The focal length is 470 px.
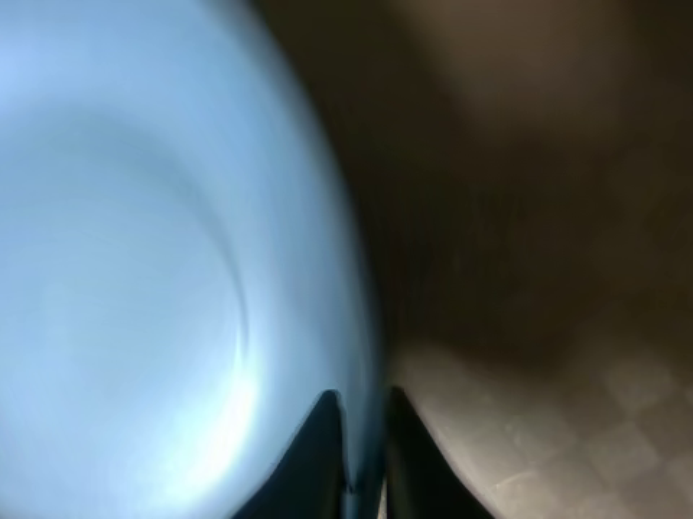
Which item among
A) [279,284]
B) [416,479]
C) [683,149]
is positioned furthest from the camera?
[279,284]

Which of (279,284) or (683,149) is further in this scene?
(279,284)

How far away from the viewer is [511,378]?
0.112 m

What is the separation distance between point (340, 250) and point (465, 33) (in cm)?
6.1

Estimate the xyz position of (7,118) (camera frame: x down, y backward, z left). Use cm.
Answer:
(-4.1, -13.7, 9.9)

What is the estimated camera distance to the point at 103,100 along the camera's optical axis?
13.1 cm

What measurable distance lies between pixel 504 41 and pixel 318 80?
0.151 ft

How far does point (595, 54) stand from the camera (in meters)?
0.103

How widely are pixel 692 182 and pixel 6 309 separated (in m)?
0.187

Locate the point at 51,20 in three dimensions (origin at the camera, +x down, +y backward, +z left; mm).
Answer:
(-67, -131, 83)

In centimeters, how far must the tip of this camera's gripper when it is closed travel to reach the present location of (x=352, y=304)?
3.6

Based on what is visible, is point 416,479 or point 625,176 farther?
point 625,176

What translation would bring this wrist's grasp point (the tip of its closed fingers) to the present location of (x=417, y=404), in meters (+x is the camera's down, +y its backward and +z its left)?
(0.002, -0.023, -0.017)

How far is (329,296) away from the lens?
124mm

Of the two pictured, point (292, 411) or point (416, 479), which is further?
point (292, 411)

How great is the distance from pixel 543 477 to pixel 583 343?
0.034m

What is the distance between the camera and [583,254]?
0.106 meters

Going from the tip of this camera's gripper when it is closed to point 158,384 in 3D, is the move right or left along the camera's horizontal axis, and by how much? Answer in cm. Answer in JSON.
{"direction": "left", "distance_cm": 5.6}

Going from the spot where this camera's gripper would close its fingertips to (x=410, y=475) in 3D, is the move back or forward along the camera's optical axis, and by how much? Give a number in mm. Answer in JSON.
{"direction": "back", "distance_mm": 30}

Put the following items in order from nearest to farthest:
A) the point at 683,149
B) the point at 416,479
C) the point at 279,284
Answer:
1. the point at 416,479
2. the point at 683,149
3. the point at 279,284

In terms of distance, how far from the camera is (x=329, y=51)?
0.390 ft

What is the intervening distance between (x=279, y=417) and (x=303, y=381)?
1.3 cm

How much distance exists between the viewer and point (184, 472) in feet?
0.446

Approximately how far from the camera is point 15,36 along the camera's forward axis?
0.439 feet

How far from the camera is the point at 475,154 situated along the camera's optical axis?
111 mm

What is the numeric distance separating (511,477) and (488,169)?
0.247 ft

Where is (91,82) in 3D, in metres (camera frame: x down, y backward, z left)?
(-0.049, -0.131, 0.071)
